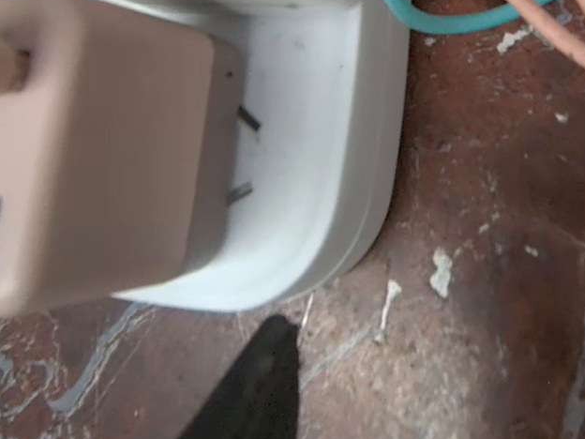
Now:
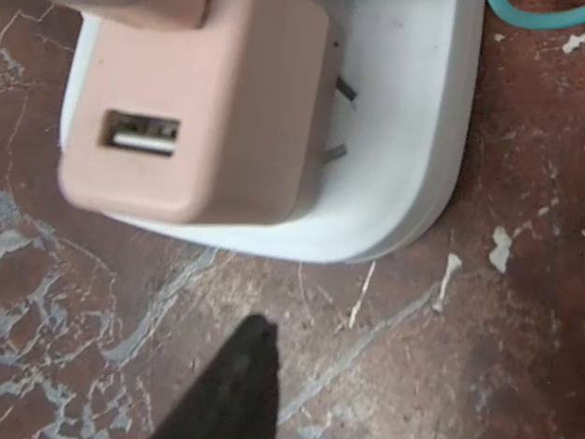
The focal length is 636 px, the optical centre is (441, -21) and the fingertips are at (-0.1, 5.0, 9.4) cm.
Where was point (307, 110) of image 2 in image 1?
[192, 153]
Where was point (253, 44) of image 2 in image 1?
[84, 100]
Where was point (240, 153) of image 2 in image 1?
[82, 222]
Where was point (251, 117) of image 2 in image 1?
[98, 179]
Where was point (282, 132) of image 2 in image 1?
[156, 184]
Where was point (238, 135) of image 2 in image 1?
[73, 205]
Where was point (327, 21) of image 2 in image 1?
[214, 50]
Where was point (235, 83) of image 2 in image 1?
[62, 149]
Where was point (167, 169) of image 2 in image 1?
out of view
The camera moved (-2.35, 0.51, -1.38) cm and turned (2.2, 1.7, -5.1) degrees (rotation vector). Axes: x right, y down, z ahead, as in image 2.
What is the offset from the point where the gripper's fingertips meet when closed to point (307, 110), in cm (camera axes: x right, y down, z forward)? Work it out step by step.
Same point in image 1: (192, 153)
Lens distortion: small
Corrected for the turn = (192, 153) rotated by (-2.2, -1.7, 5.1) degrees = (151, 158)
Parallax in x = 151 - 307 = -156 px
Pixels from centre = 151 - 441 = -290 px
Depth = (focal length * move right - pixels from centre * move ahead) / parallax = (636 * (-2.35) - (-290) * (-1.38)) / (-156) = (-1494.6 - 400.2) / (-156) = -1894.8 / (-156) = 12.1 cm
Right of the camera: about -2.5 cm
Down from the camera: about 2.3 cm
From the fingertips = (right, down, depth) - fingertips = (-2.5, 2.3, 12.1) - (-0.1, 5.0, 9.4) = (-2.4, -2.7, 2.7) cm
Between the fingers? no
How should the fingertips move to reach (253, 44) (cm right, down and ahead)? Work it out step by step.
Same point in image 1: (84, 100)
Lens distortion: small
Corrected for the turn = (84, 100) rotated by (-2.2, -1.7, 5.1) degrees = (45, 94)
Parallax in x = 45 - 253 = -208 px
Pixels from centre = 45 - 441 = -396 px
Depth = (focal length * move right - pixels from centre * move ahead) / parallax = (636 * (-2.35) - (-396) * (-1.38)) / (-208) = (-1494.6 - 546.48) / (-208) = -2041.08 / (-208) = 9.8 cm
Right of the camera = (x - centre x) * depth / focal length = (253 - 441) * 9.8 / 636 = -2.9 cm
Down from the camera = (y - centre y) * depth / focal length = (44 - (-21)) * 9.8 / 636 = 1.0 cm
From the fingertips = (right, down, depth) - fingertips = (-2.9, 1.0, 9.8) - (-0.1, 5.0, 9.4) = (-2.8, -4.0, 0.4) cm
Between the fingers? no
